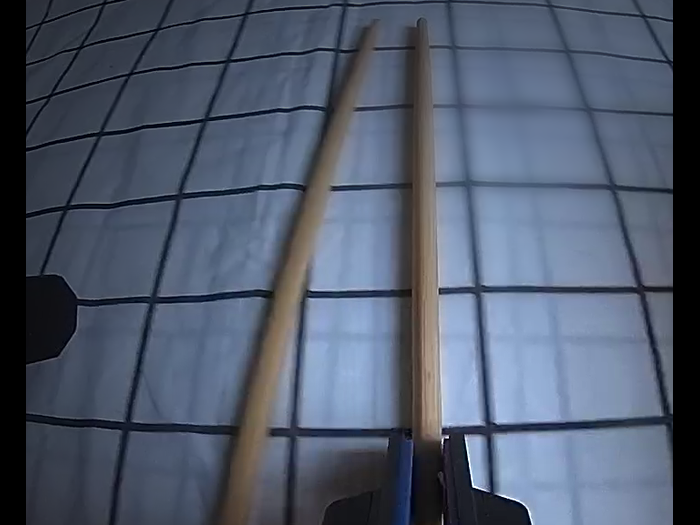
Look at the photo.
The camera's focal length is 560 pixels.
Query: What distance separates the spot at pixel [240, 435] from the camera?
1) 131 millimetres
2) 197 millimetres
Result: 1
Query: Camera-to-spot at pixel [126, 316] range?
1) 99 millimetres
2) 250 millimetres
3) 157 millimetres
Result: 3
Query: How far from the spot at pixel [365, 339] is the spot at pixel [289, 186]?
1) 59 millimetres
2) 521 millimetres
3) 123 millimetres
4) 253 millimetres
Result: 1
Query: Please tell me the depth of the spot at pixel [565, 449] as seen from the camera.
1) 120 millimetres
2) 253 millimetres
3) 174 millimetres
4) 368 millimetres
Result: 1
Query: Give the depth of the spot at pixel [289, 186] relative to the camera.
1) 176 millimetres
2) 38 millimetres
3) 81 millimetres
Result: 1
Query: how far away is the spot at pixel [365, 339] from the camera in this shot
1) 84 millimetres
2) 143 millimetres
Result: 2
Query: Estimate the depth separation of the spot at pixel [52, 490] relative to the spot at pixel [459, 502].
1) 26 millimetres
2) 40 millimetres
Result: 2
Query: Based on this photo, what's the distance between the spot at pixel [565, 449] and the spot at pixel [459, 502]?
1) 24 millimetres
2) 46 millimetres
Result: 2
